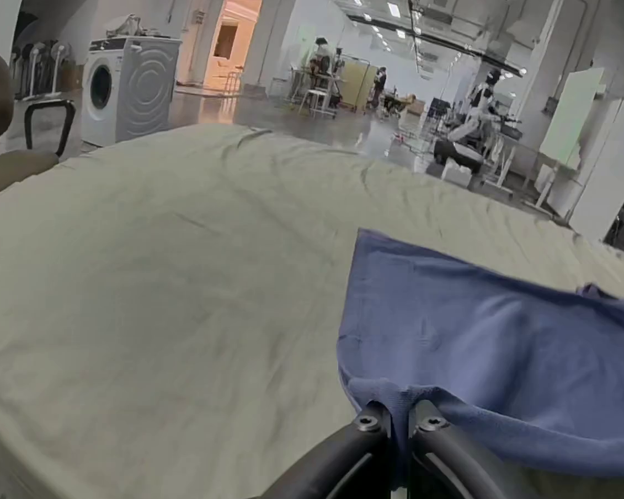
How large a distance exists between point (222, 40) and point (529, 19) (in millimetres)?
6954

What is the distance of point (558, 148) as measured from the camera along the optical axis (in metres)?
3.085

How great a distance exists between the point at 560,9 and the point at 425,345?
23.237 ft

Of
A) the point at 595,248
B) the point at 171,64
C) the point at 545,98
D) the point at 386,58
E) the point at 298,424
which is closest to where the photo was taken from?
the point at 298,424

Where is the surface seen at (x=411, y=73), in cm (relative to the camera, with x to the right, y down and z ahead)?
(215.8, -435.6, 664.2)

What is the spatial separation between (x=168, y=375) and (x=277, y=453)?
116mm

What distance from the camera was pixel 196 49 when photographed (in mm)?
6357

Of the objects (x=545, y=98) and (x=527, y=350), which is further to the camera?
(x=545, y=98)

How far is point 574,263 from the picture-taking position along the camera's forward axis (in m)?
0.634

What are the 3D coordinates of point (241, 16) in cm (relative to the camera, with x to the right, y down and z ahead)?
(-198.9, -531.8, 604.0)

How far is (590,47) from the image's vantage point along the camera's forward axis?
11.512ft

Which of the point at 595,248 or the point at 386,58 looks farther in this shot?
the point at 386,58

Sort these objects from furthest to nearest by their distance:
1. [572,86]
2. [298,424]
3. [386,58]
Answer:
[386,58], [572,86], [298,424]

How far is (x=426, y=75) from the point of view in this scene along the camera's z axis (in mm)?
6532

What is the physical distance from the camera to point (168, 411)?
0.220 meters

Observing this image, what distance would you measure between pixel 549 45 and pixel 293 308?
6.769 meters

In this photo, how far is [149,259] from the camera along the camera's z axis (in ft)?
1.256

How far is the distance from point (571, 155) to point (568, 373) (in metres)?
3.955

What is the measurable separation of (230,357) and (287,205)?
0.353 meters

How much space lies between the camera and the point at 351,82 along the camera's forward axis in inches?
265.27

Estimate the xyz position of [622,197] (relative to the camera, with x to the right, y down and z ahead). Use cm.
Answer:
(272.6, -54.3, 182.4)

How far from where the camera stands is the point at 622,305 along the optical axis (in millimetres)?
406

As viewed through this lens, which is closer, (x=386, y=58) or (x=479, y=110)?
(x=479, y=110)
